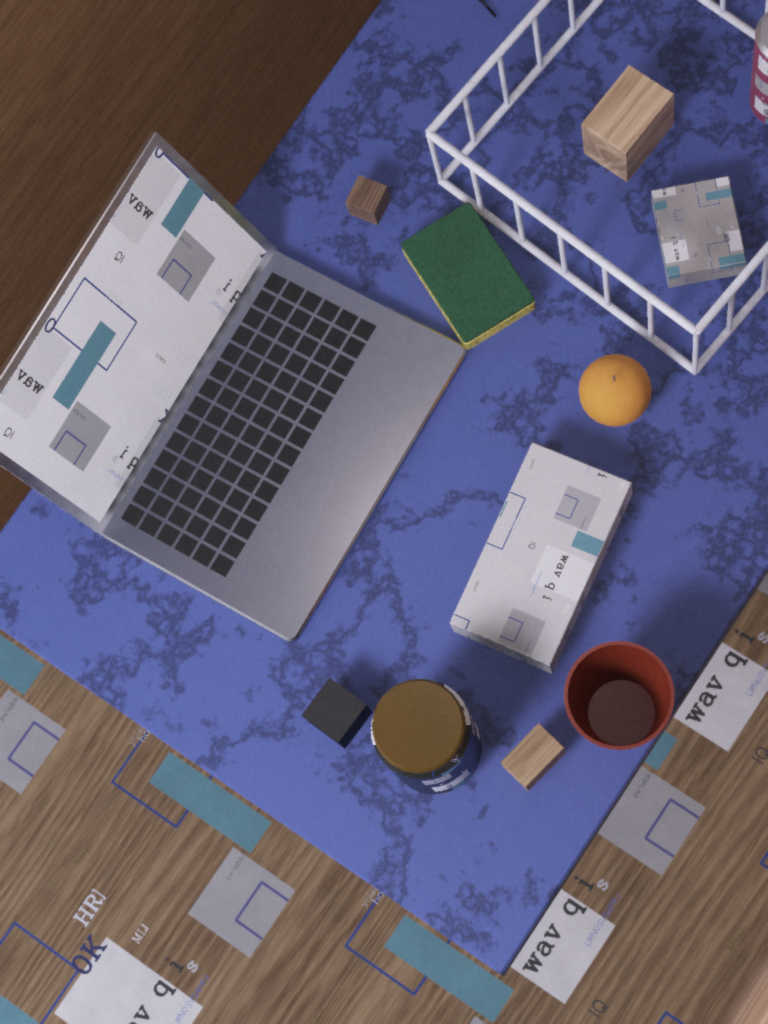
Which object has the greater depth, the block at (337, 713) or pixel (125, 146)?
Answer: Pixel (125, 146).
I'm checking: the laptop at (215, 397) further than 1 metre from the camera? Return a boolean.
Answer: True
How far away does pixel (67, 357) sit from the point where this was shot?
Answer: 1.77 metres.
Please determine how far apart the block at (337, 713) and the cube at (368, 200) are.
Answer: 0.47 metres.
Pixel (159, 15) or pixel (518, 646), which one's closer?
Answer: Pixel (518, 646).
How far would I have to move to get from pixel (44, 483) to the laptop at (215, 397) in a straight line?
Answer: 0.18 metres.
